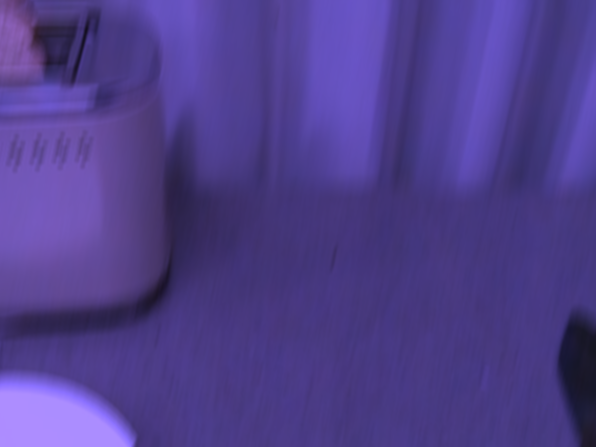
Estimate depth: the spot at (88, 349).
The camera is separated from the spot at (88, 349) by 0.487 metres.
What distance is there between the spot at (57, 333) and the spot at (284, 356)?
The actual distance between the spot at (57, 333) and the spot at (284, 356) is close to 0.159 metres.
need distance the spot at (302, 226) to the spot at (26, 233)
Between the spot at (302, 226) and the spot at (26, 233), the distance is 0.255 metres.
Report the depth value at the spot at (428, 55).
Looking through the camera, the spot at (428, 55) is about 0.667 metres away.
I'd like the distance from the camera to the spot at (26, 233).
The camera's distance to the spot at (26, 233) comes out to 0.446 metres.
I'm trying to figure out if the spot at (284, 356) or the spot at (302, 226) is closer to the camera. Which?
Of the spot at (302, 226) and the spot at (284, 356), the one nearer the lens is the spot at (284, 356).
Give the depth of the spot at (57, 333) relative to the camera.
The depth at the spot at (57, 333) is 0.498 metres.
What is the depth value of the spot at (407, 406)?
In this image, the depth of the spot at (407, 406) is roughly 0.471 metres.
